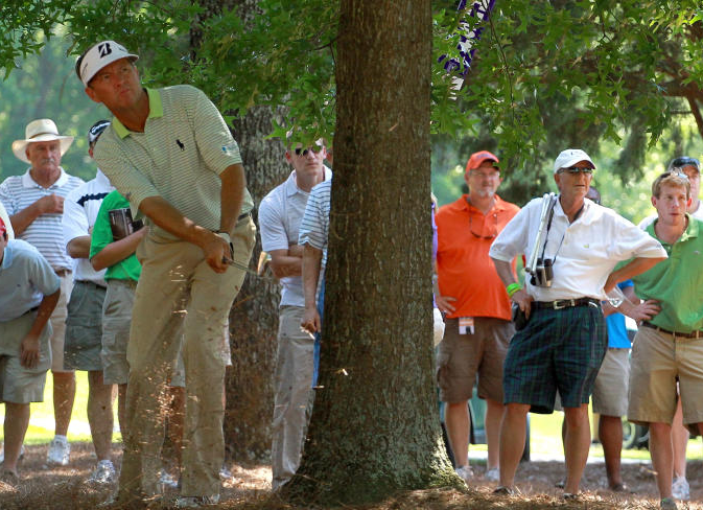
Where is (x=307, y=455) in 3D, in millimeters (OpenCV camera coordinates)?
(-203, 926, 12164)

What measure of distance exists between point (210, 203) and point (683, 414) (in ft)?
14.6

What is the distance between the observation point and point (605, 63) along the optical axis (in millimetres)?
14598

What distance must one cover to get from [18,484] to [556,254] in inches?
145

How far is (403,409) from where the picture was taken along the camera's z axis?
12.1 m

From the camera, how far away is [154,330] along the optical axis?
1241cm

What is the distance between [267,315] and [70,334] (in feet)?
6.30

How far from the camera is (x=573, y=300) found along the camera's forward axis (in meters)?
15.0

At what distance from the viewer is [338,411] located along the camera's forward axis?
12072mm

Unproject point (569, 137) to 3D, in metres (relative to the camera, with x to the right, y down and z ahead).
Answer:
(2.11, -1.13, 25.32)

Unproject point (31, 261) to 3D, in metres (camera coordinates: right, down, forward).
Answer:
(-2.16, 0.05, 17.78)

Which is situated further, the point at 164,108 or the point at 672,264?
the point at 672,264

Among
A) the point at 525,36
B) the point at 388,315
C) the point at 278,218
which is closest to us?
the point at 388,315

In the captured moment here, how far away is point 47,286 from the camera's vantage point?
17828 millimetres

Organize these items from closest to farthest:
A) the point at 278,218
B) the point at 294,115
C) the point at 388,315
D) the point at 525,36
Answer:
the point at 388,315, the point at 294,115, the point at 278,218, the point at 525,36

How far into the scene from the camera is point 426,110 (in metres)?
12.4

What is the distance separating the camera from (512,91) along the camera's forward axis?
1465 cm

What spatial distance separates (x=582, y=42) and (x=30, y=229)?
23.2ft

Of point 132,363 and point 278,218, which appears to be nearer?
point 132,363

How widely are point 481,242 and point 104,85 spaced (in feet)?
27.4

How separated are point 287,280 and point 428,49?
15.0ft

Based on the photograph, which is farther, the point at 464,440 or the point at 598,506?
the point at 464,440

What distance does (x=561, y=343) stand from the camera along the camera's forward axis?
15011 millimetres
